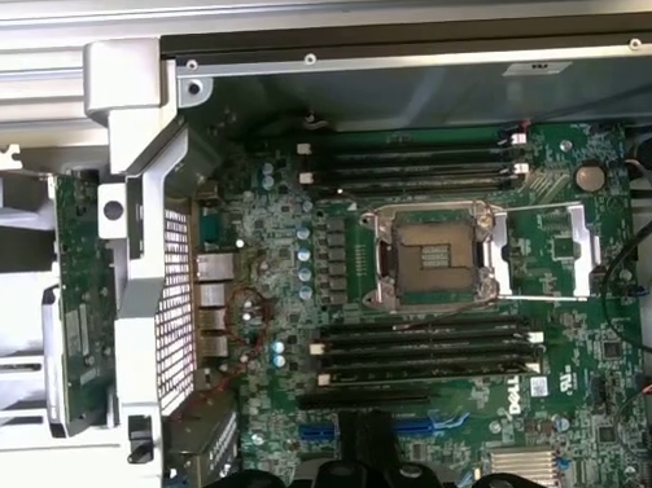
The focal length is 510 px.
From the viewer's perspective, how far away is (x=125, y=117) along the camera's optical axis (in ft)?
0.699

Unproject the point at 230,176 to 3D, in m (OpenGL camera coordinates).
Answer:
(-0.068, 0.048, -0.362)

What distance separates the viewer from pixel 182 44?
0.211 metres

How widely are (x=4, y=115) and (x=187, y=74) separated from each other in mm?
254

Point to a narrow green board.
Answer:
(73, 306)

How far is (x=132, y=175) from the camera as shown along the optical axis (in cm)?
22.3

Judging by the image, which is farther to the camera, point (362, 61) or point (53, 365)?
point (53, 365)

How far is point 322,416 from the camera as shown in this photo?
1.172 feet

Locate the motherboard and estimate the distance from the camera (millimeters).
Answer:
(425, 267), 358 millimeters

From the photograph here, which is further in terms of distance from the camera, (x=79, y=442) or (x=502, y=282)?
(x=79, y=442)

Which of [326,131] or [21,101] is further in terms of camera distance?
[21,101]

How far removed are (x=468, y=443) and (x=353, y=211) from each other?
18.0 cm

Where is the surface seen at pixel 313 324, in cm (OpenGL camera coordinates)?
(-0.9, -5.6, -35.9)

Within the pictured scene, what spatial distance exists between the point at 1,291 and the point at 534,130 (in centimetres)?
40.6

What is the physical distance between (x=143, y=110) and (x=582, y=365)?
0.328 meters

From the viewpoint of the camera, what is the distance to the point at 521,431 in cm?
35.7

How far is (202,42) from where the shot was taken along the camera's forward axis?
0.211m

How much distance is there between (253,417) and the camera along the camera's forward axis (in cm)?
35.8

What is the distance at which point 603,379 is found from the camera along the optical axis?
356mm
